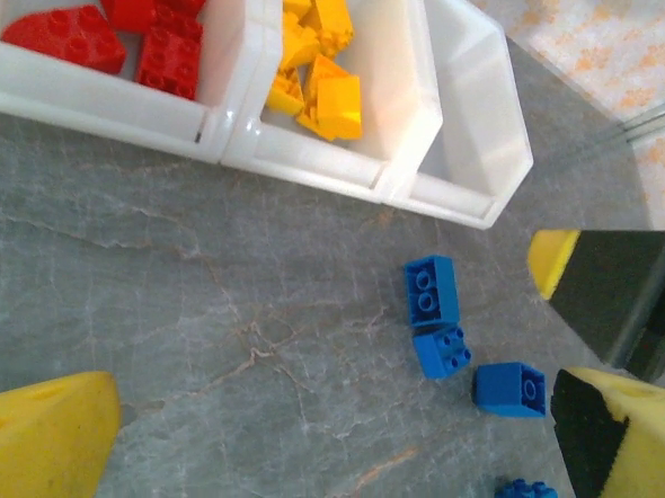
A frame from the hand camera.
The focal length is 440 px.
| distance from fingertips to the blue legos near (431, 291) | 0.242 m |
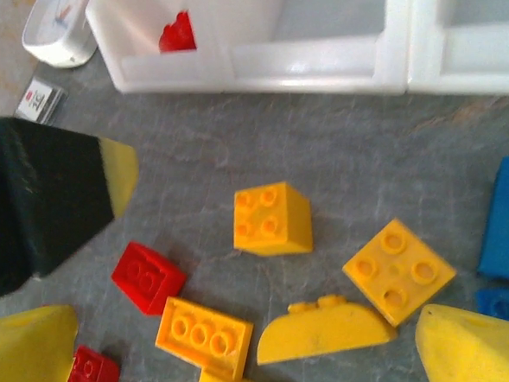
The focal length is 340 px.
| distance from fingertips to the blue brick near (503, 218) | 0.111 m |
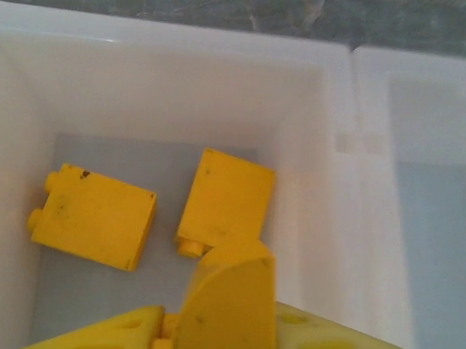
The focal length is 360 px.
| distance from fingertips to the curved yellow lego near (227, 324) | 0.030 m |
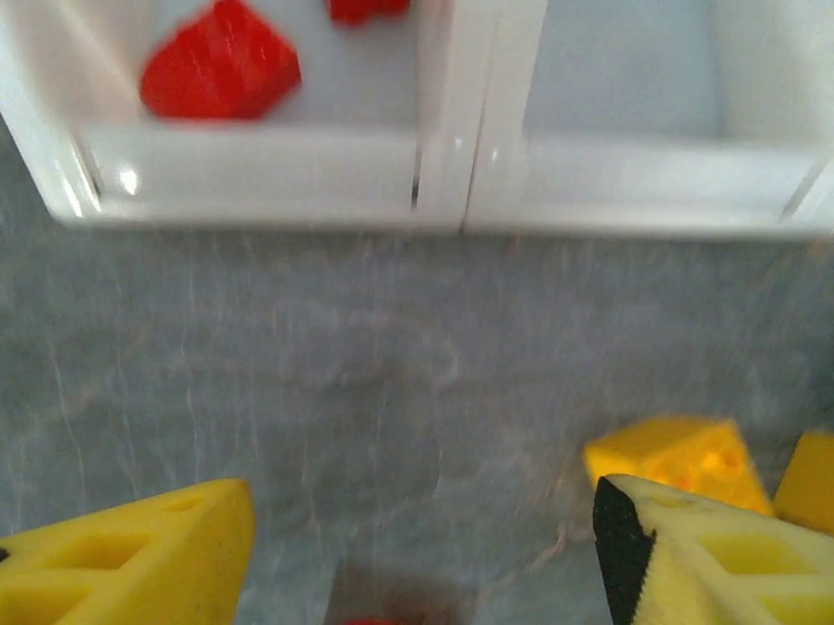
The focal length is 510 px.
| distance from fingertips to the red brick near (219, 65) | 0.149 m |
